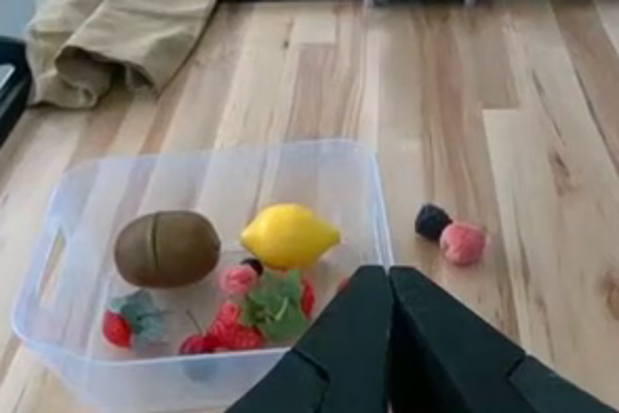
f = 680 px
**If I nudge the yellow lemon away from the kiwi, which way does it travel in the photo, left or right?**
right

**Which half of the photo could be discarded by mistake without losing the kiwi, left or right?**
right

